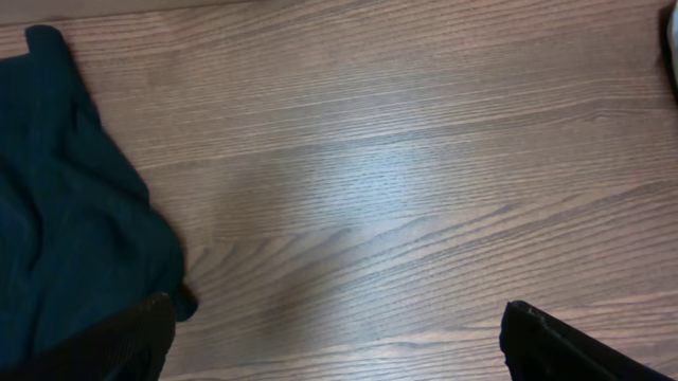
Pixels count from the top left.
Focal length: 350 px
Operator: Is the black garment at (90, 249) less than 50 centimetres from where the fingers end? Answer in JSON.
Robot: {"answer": true}
